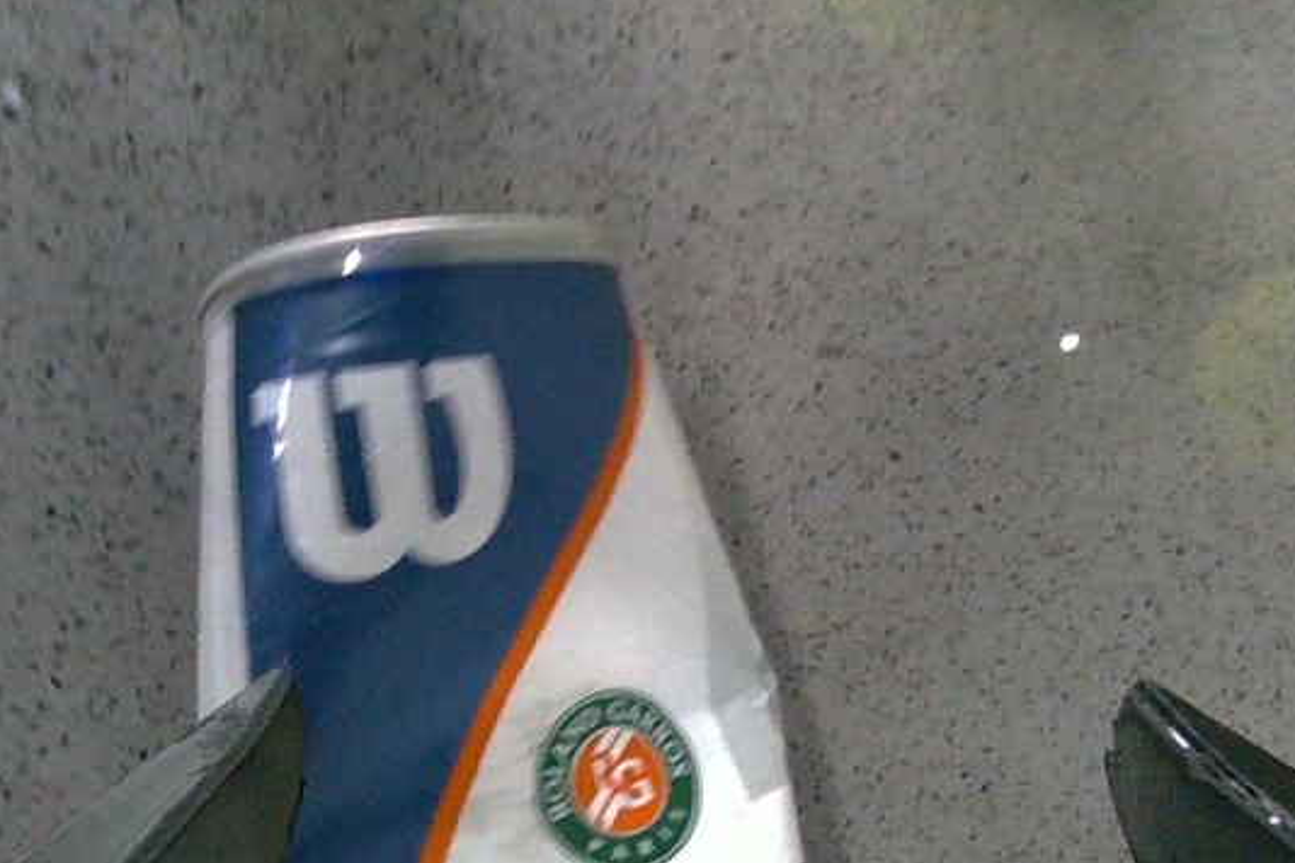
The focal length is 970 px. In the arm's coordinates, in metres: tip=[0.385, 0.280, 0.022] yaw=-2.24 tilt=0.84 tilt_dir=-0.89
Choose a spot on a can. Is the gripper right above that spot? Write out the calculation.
Can: at (445, 619)
Spot straight below the gripper: (583, 725)
Offset right in the image ~ -0.023 m
Offset up in the image ~ 0.014 m
Image right, in the arm's axes = (cos(yaw), sin(yaw)) = (cos(-2.24), sin(-2.24)) = (-0.620, -0.784)
Image up, in the arm's axes = (-sin(yaw), cos(yaw)) = (0.784, -0.620)
Move = offset right * image right + offset up * image up = -0.023 * (-0.620, -0.784) + 0.014 * (0.784, -0.620) = (0.025, 0.009) m
Target = tip + move = (0.385, 0.280) + (0.025, 0.009) = (0.410, 0.289) m
Distance to move = sqrt(0.025**2 + 0.009**2) = 0.027 m
Lined up (within 0.02 m)? 0.027 >= 0.02, so no
